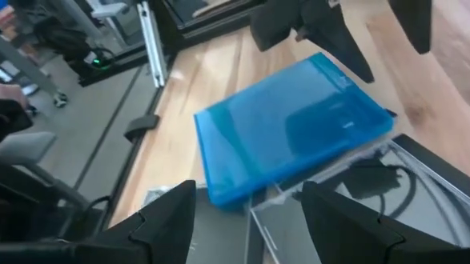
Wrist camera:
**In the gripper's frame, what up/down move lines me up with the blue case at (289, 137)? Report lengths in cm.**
Down by 2.3 cm

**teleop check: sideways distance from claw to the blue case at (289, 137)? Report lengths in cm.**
Right by 4.9 cm

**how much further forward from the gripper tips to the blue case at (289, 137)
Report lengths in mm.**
About 138 mm

